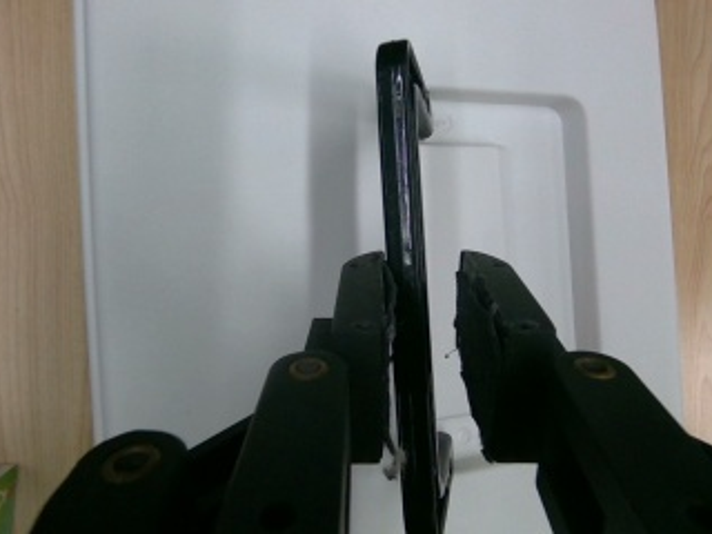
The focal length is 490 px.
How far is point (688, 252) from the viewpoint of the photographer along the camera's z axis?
1.087ft

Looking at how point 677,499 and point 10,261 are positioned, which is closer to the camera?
point 677,499

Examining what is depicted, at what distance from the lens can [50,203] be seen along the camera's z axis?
0.249 m

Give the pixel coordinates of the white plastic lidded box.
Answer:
[236,167]

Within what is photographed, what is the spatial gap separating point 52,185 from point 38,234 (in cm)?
2.5

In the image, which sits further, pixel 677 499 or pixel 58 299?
pixel 58 299

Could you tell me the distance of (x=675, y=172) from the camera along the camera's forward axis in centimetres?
32.9

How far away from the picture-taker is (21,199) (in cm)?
24.6

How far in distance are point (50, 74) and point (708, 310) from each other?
1.432ft

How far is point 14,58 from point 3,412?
17.3 centimetres

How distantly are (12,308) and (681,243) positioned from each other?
41.1 cm

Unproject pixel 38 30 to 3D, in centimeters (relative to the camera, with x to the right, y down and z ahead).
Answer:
(-15.8, -11.9, 25.0)

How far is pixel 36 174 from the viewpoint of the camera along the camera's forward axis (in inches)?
9.76

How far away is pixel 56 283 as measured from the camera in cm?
24.9

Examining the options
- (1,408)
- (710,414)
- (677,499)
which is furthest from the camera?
(710,414)

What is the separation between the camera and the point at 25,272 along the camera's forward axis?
24.6 cm

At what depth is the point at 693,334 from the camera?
0.331m

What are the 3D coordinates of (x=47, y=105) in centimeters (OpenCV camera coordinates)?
(-15.4, -8.1, 25.0)
